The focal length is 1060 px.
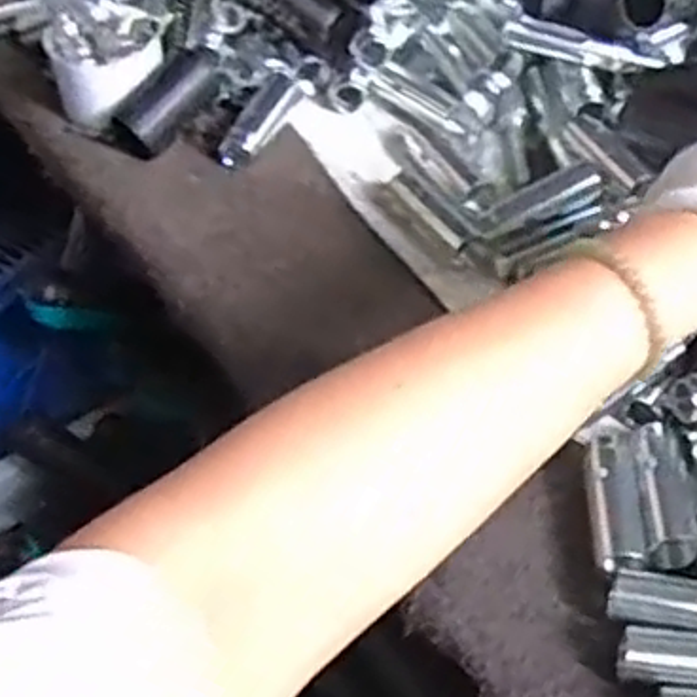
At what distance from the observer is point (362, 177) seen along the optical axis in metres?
0.669

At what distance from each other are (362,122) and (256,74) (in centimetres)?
7.3

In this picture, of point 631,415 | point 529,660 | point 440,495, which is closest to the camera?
point 440,495

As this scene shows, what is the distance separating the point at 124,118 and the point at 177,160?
0.038 m

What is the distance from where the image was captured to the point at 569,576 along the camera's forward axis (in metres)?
0.458

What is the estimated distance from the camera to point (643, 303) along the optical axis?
14.22 inches

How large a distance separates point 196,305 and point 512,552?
23.3 cm

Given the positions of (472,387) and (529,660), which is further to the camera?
(529,660)

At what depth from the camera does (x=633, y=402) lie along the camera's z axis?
1.670 feet

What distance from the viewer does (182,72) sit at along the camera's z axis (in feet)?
2.238

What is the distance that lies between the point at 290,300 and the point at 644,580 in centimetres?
26.5

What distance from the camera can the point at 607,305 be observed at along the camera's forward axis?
0.359m

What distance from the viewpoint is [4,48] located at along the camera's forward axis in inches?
29.78

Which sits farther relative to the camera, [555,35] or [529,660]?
[555,35]

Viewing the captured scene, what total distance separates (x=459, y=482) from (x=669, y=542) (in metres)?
0.160

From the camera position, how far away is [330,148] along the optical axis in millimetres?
684

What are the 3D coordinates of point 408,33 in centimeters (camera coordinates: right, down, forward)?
(4.2, -20.6, 73.3)

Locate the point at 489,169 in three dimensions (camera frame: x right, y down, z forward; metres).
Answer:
(0.088, -0.108, 0.661)

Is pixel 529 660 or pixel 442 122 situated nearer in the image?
pixel 529 660

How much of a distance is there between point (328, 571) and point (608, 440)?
0.715ft

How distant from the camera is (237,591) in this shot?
0.982 ft

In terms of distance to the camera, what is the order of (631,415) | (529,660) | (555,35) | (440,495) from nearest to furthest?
1. (440,495)
2. (529,660)
3. (631,415)
4. (555,35)

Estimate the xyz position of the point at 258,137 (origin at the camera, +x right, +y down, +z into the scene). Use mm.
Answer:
(-52, -125, 674)
